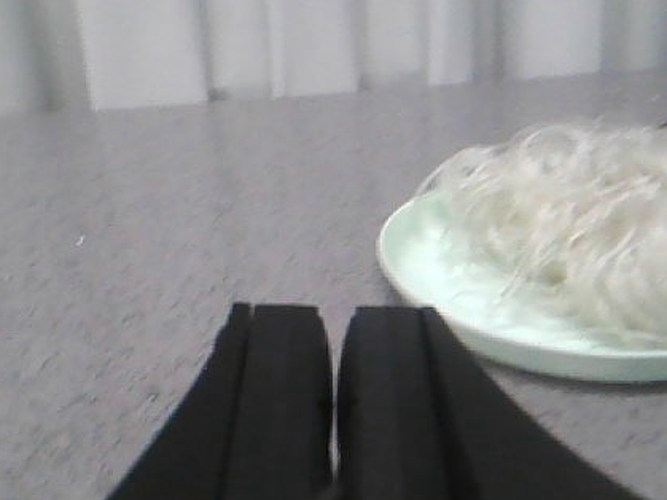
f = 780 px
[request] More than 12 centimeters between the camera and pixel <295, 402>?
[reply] no
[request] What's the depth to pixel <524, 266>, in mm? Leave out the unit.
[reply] 344
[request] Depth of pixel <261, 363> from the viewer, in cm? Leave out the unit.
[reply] 10.0
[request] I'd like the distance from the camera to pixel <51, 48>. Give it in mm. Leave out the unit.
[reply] 703
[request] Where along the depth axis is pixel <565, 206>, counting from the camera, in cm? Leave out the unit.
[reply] 33.6
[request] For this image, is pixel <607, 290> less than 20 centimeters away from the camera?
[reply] no
